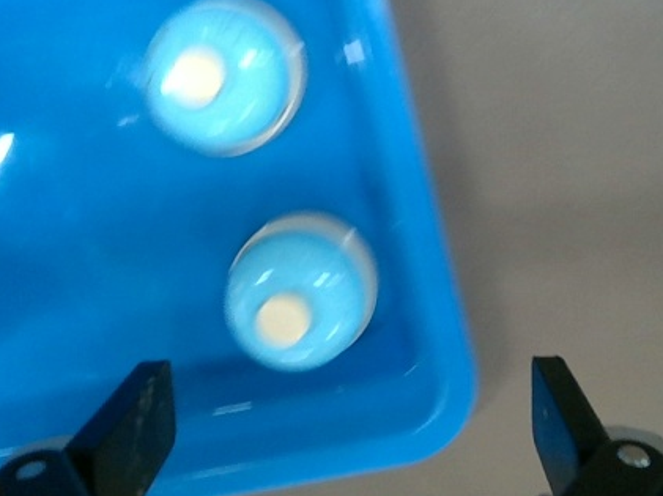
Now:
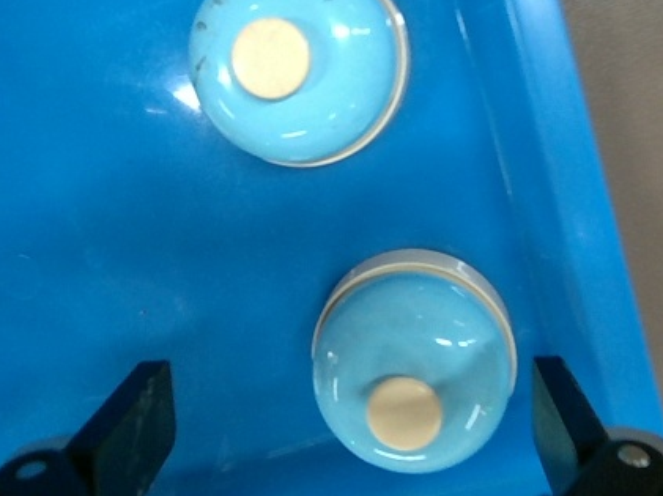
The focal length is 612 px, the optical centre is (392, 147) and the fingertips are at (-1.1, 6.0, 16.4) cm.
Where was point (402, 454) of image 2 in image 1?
[282, 348]
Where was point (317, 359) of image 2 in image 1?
[231, 287]
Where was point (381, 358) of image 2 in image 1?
[272, 284]
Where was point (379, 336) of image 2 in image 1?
[272, 270]
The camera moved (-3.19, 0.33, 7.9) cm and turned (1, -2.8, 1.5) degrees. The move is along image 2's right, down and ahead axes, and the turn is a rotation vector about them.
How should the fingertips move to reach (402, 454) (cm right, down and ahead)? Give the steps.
Match in image 1: (282, 348)
Lens distortion: small
Without the rotation = (282, 348) rotated by (-1, 2.8, -1.5) degrees = (317, 361)
Shift in y = 361 - 454 = -93 px
Pixels from centre = 361 - 147 = 214 px
Depth = (focal length · move down - pixels from centre · move ahead) / shift = (612 · 0.33 - 214 · 7.9) / (-93) = (201.96 - 1690.6) / (-93) = -1488.64 / (-93) = 16.0 cm
Right of the camera = (x - centre x) · depth / focal length = (402 - 392) · 16.0 / 612 = 0.3 cm
Down from the camera = (y - centre y) · depth / focal length = (454 - 147) · 16.0 / 612 = 8.0 cm
Offset = (right, down, depth) - fingertips = (0.3, 8.0, 16.0) - (-1.1, 6.0, 16.4) = (1.4, 2.0, -0.4) cm
Between the fingers? no
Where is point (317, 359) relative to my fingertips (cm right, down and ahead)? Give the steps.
Match in image 1: (231, 287)
Lens distortion: small
Without the rotation = (231, 287) rotated by (-1, 2.8, -1.5) degrees = (266, 300)
Shift in y = 300 - 359 = -59 px
Pixels from centre = 300 - 147 = 153 px
Depth = (focal length · move down - pixels from centre · move ahead) / shift = (612 · 0.33 - 153 · 7.9) / (-59) = (201.96 - 1208.7) / (-59) = -1006.74 / (-59) = 17.1 cm
Right of the camera = (x - centre x) · depth / focal length = (317 - 392) · 17.1 / 612 = -2.1 cm
Down from the camera = (y - centre y) · depth / focal length = (359 - 147) · 17.1 / 612 = 5.9 cm
Offset = (right, down, depth) - fingertips = (-2.1, 5.9, 17.1) - (-1.1, 6.0, 16.4) = (-1.0, -0.1, 0.7) cm
Between the fingers? maybe
